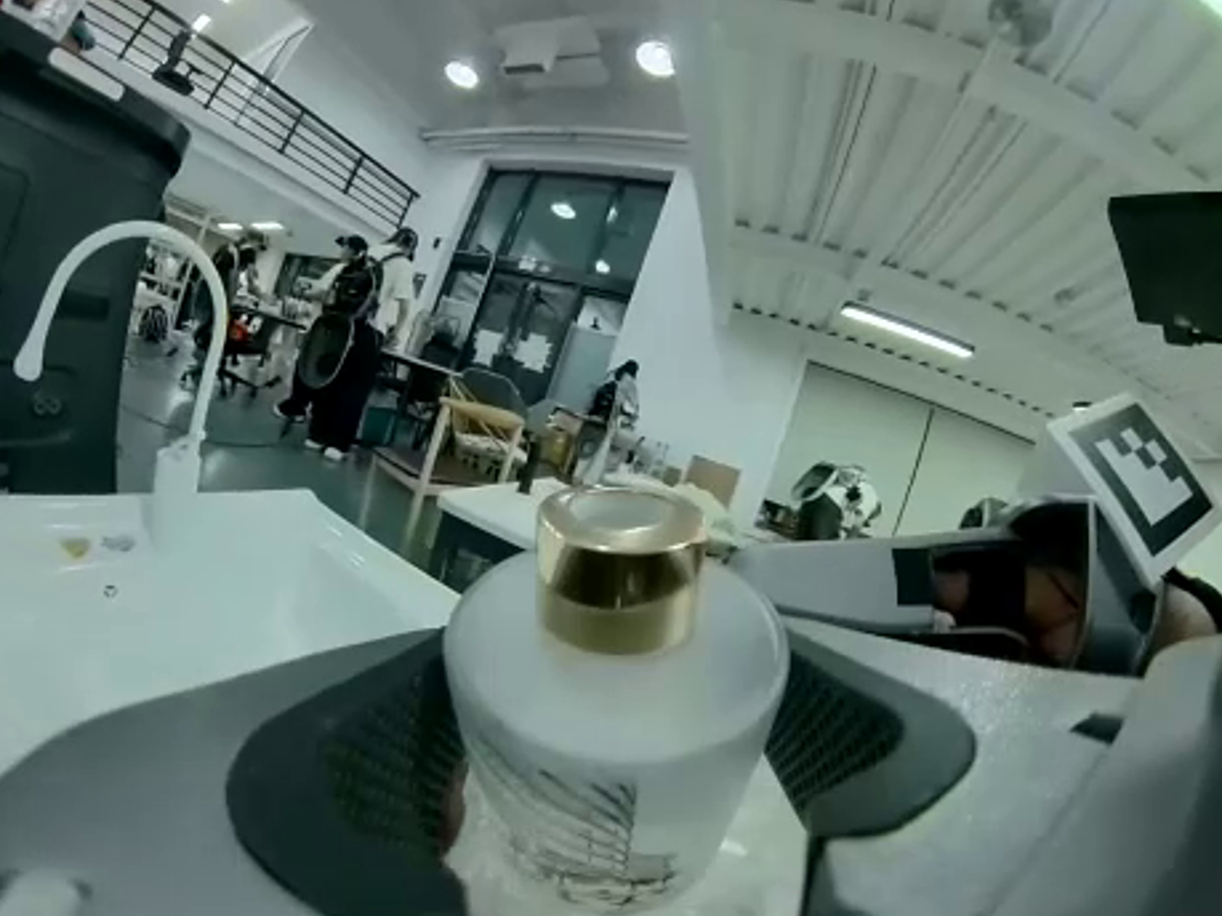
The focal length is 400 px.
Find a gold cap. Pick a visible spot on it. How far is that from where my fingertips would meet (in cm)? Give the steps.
Where the fingertips would meet: at (643, 620), depth ≈ 11.0 cm
Gold cap: at (616, 552), depth ≈ 5.6 cm
Ahead = object depth − fingertip depth = 5.6 − 11.0 = -5.4 cm
Right of the fingertips ≈ -0.8 cm
Down from the fingertips ≈ -3.7 cm
Total distance = √(ahead² + right² + down²) = √((-5.4)² + (-0.8)² + (-3.7)²) = 6.6 cm
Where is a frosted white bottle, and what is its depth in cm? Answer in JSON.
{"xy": [616, 677], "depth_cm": 5.9}
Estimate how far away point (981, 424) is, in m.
3.90
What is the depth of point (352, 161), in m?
4.58
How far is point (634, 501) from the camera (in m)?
0.07
